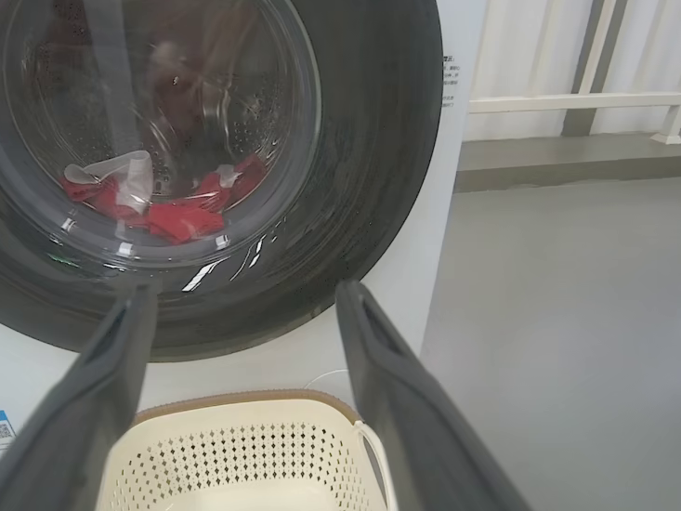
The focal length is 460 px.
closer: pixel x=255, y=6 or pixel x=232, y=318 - Pixel x=255, y=6
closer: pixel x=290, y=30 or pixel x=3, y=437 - Pixel x=290, y=30
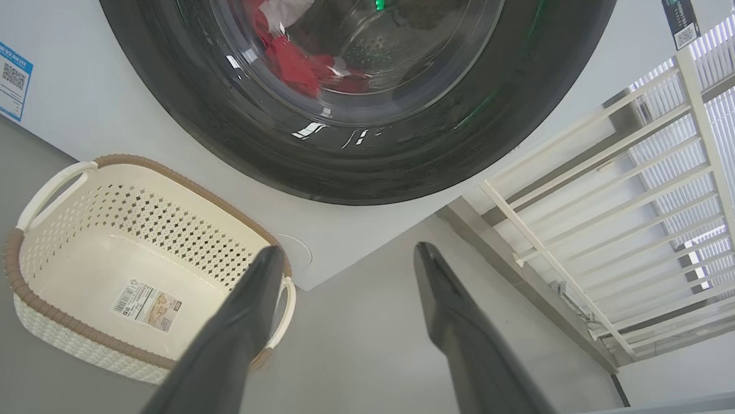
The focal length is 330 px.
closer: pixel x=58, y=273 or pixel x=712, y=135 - Pixel x=58, y=273
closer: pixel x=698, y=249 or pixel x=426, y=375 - Pixel x=426, y=375
